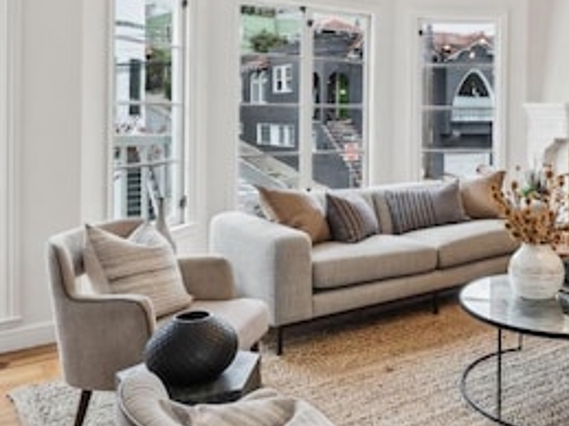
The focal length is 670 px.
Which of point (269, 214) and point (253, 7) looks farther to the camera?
point (253, 7)

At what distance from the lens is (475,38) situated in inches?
227

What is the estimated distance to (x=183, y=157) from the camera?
5144mm

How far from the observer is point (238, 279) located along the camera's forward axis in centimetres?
397

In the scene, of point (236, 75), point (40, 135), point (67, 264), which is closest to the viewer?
point (67, 264)

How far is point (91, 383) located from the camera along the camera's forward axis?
2829 millimetres

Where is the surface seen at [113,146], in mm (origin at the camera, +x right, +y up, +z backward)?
(-965, 421, -4331)

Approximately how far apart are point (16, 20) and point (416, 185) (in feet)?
8.36

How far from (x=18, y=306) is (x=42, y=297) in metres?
0.12

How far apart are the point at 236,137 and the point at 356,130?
1122 mm

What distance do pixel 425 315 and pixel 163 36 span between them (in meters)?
2.62

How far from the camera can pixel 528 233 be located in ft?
9.37

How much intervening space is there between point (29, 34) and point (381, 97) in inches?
115

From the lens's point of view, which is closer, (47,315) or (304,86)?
(47,315)

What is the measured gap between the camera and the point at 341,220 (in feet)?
13.6

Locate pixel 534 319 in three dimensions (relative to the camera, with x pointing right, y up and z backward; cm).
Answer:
(102, -44, -265)

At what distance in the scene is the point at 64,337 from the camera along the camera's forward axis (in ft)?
9.37

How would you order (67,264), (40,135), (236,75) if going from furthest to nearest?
(236,75) → (40,135) → (67,264)

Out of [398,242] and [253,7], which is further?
[253,7]

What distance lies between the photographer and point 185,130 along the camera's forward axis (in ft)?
16.8

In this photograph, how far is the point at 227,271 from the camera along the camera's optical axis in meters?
3.30

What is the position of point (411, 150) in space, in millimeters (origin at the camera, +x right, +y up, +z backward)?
(1130, 554, -5865)

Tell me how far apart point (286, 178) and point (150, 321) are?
10.0ft
